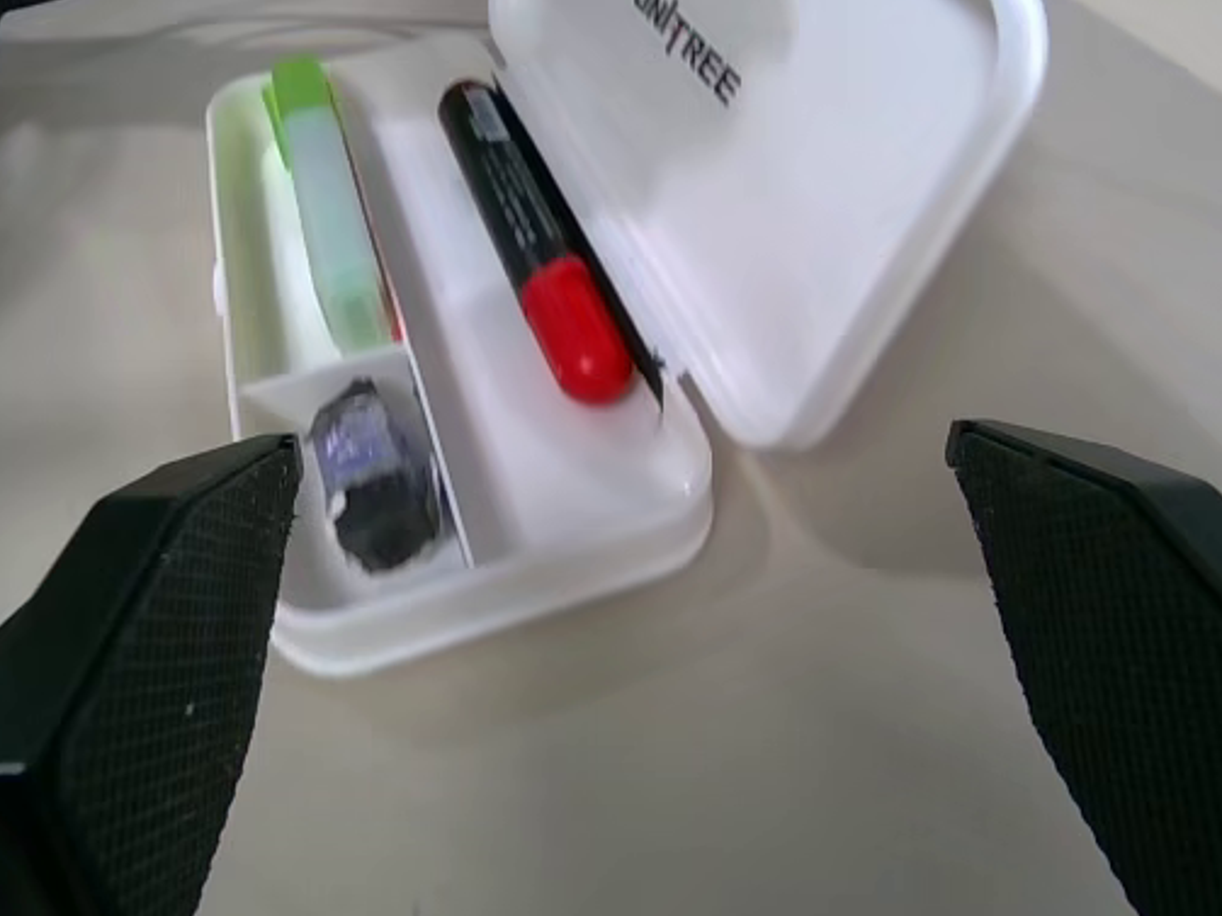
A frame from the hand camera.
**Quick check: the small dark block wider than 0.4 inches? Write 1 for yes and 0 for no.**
1

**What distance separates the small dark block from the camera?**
The small dark block sits 7.8 inches from the camera.

